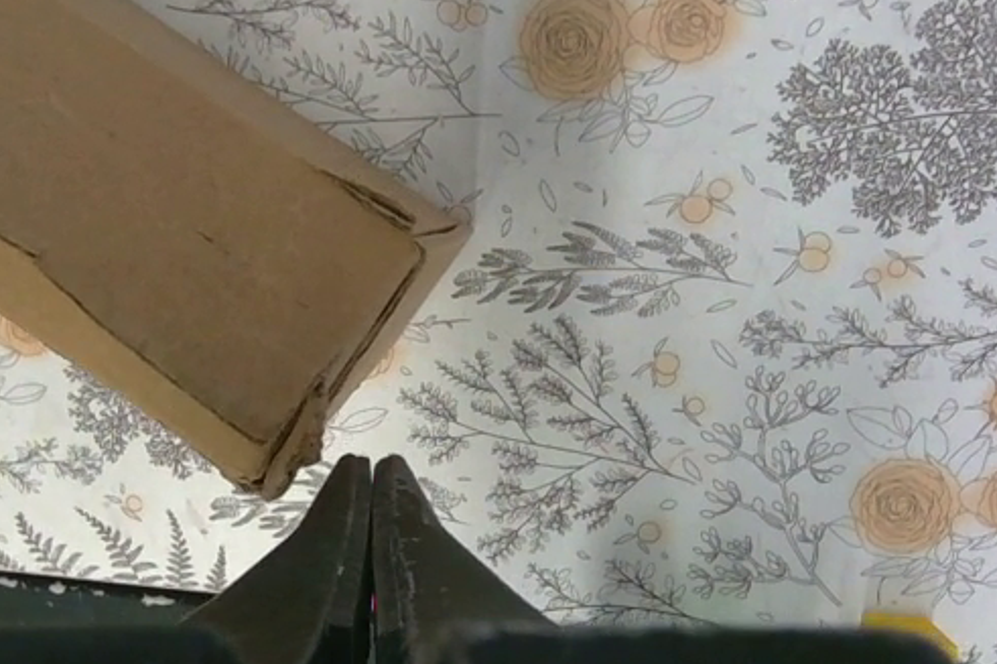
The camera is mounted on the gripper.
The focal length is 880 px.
Question: Fingertips to the cardboard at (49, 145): how far?
Answer: approx 4 in

